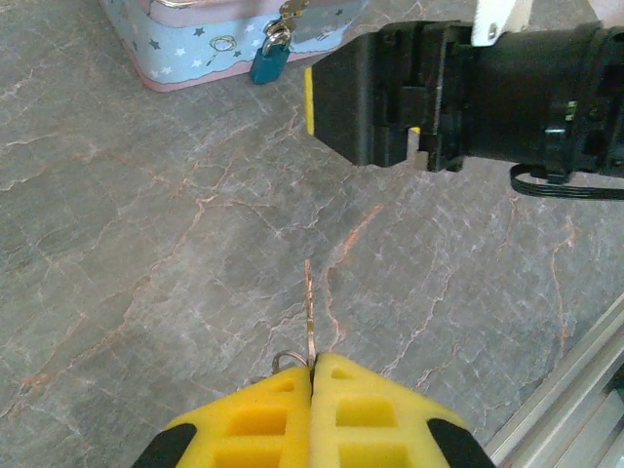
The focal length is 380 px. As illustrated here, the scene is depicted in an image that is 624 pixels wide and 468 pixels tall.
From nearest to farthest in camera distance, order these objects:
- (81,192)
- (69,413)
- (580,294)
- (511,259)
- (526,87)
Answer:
1. (526,87)
2. (69,413)
3. (81,192)
4. (511,259)
5. (580,294)

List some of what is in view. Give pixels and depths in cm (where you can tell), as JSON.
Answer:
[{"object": "key", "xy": [310, 312]}, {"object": "table", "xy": [117, 253], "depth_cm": 21.1}]

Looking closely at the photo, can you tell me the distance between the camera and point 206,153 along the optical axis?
0.249 metres

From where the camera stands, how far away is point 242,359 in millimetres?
223

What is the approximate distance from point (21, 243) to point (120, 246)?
4.6 cm

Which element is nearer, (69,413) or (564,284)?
(69,413)

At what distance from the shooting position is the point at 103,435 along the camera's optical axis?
0.187 metres

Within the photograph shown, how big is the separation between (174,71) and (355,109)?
123mm

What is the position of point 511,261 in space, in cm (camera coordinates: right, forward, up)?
(18.2, 34.0, -2.4)

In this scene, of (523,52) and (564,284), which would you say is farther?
(564,284)

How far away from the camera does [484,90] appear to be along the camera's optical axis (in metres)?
0.163

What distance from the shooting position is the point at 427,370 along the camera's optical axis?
10.77 inches

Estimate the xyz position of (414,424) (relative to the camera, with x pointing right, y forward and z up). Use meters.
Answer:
(0.017, 0.060, -0.030)

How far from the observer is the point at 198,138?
9.83 inches

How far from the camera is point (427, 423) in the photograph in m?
0.061

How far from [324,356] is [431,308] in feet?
0.740

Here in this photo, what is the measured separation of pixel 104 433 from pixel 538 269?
361 mm

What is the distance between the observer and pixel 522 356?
1.032 feet
